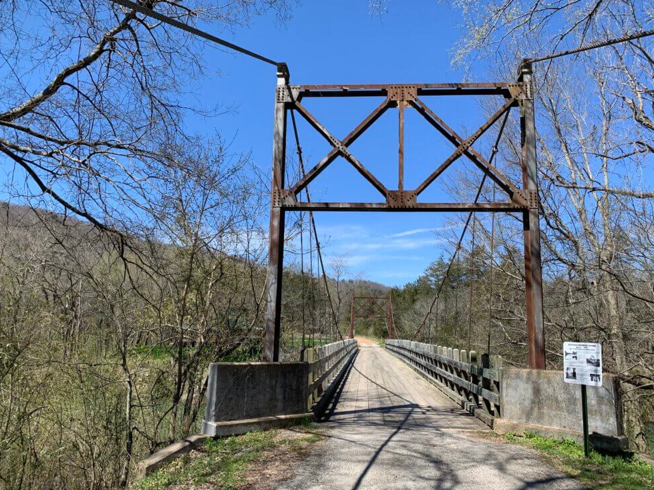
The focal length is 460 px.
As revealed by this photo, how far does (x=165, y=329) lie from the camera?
23.7 ft

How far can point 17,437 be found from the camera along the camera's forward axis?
5230 millimetres

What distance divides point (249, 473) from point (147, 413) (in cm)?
404

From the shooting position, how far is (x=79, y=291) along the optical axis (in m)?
5.53

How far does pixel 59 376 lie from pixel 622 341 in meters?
9.86

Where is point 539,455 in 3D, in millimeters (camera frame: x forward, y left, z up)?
(4332, -2030, -2014)

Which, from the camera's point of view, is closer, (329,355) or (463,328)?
(329,355)

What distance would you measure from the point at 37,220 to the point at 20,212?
0.55 feet

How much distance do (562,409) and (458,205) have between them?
2.60 m

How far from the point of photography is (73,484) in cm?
584

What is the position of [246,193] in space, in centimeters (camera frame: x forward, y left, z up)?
(719, 126, 82)

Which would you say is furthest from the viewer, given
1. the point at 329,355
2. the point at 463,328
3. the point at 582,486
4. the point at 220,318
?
the point at 463,328

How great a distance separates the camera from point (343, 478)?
11.5 ft

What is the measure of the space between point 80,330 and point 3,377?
1182mm

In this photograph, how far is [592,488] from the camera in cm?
342

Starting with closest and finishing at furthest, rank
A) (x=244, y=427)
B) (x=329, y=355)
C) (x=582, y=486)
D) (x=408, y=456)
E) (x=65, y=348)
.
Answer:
(x=582, y=486)
(x=408, y=456)
(x=244, y=427)
(x=65, y=348)
(x=329, y=355)

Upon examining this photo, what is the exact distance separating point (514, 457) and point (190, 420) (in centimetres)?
453

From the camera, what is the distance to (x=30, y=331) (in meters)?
5.36

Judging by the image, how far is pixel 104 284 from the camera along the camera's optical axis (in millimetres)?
5600

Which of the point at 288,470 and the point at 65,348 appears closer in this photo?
the point at 288,470

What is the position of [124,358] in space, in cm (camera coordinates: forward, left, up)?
(559, 248, -139)

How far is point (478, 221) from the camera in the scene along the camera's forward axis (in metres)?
13.6

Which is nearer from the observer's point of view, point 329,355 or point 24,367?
point 24,367
